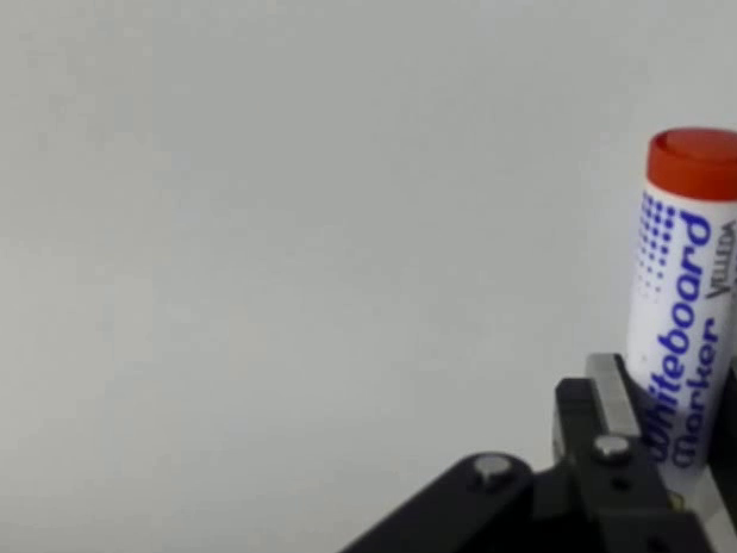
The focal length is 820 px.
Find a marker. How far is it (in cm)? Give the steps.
Pixel: (692, 297)
Opposite edges: (630, 300), (734, 315)
Span in pixels = √((734 − 630)² + (315 − 300)²) = 105 px
Actual span ≈ 1.8 cm
Distance = focal length × actual span / span in pixels = 820 × 1.8 / 105 = 14.1 cm
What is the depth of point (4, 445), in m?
0.21
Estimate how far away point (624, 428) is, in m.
0.14
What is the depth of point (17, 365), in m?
0.19
